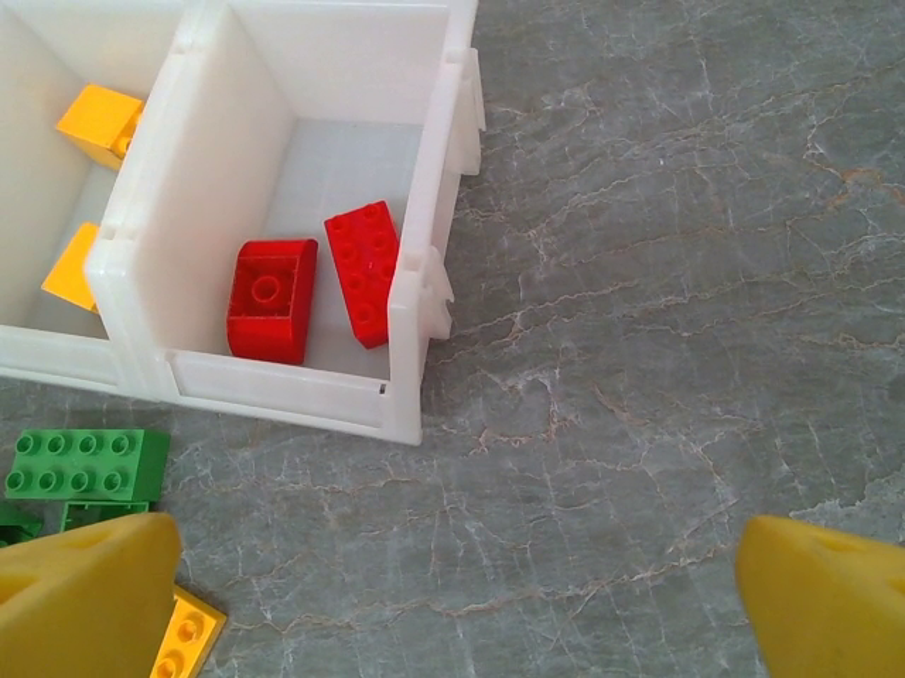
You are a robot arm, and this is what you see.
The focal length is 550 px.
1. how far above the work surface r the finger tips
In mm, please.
149 millimeters
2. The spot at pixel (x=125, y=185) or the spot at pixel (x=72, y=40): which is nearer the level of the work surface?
The spot at pixel (x=72, y=40)
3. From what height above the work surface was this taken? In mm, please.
248 millimeters
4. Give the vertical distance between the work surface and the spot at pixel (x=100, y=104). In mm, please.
37 millimeters
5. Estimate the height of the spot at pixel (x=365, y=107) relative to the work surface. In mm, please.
20 millimeters
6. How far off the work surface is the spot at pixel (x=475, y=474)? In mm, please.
0 millimeters
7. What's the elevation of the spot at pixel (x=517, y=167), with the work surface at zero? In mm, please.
0 millimeters
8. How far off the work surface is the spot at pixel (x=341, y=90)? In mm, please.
33 millimeters
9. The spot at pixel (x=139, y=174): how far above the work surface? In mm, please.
80 millimeters
